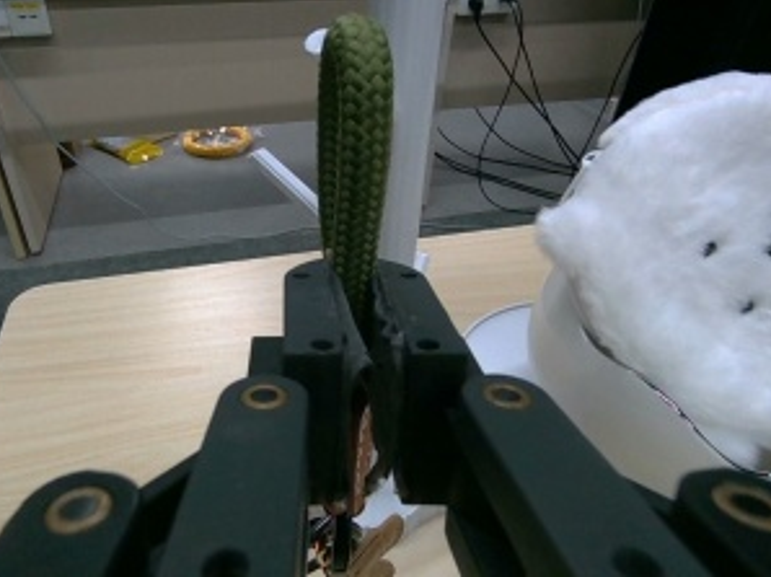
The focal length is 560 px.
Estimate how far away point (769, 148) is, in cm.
21.1
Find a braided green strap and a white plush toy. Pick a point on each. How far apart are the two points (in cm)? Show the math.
Braided green strap: at (347, 169), depth ≈ 9.2 cm
White plush toy: at (694, 236), depth ≈ 21.3 cm
Offset across the image ≈ 14.2 cm
Depth offset = 21.3 - 9.2 = 12.1 cm
Straight-line distance = sqrt(offset across the image^2 + depth offset^2) = sqrt(14.2^2 + 12.1^2) = 18.7 cm
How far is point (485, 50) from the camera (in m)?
1.600
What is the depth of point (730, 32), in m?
1.192
